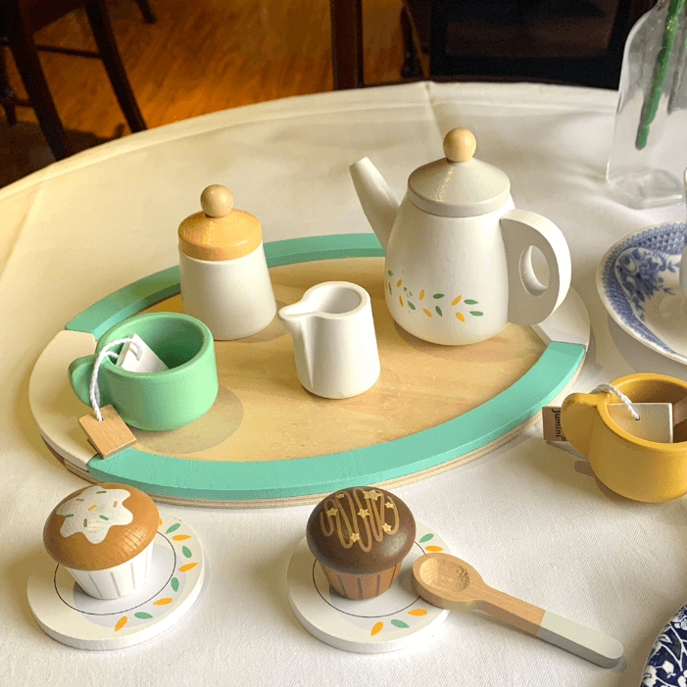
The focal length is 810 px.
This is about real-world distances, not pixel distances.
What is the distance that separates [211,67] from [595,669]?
2912mm

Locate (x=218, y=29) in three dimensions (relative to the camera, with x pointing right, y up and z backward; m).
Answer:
(-0.51, 1.27, -3.31)

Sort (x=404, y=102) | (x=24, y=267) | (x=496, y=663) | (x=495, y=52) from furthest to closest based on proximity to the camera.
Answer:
(x=495, y=52) → (x=404, y=102) → (x=24, y=267) → (x=496, y=663)

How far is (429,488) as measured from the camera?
2.04 feet

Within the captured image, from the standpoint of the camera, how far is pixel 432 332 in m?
0.72

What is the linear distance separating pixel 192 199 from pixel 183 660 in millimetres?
632

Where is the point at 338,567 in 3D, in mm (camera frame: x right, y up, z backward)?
(-3, -133, -481)

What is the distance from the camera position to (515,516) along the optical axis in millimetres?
594

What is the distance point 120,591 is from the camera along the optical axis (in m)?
0.52

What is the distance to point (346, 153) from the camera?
3.53 ft

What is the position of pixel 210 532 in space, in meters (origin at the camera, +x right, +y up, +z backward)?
(-0.10, -0.14, -0.59)

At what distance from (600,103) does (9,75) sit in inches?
106

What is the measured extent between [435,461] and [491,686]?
18 cm

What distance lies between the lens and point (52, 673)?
50cm

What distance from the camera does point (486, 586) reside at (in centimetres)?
52

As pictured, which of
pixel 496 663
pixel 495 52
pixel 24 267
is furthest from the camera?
pixel 495 52

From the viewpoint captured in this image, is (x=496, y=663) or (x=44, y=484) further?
(x=44, y=484)

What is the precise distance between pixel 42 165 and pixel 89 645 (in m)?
2.22

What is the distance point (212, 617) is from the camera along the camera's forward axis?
531 millimetres

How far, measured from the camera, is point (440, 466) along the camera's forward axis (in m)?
0.63

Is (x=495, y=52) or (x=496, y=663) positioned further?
(x=495, y=52)

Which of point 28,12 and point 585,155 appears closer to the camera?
point 585,155

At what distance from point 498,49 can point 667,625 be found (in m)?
1.56
